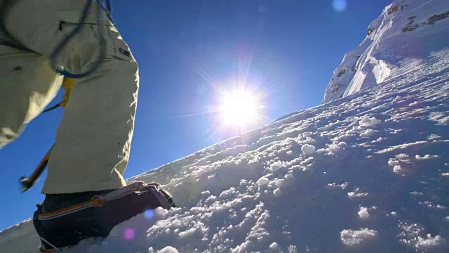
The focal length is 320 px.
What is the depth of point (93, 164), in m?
0.807
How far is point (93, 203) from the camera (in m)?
0.783
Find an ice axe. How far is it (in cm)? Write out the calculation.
Position in the image: (35, 174)
Endpoints: (21, 191), (54, 145)
Span in the image = √((54 - 21)² + (191 - 145)²) = 57 px
True span ≈ 18.0 cm
Distance from the camera = focal length · true span / span in the image = 320 · 18.0 / 57 = 101.1 cm
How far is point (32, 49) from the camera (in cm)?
89.8
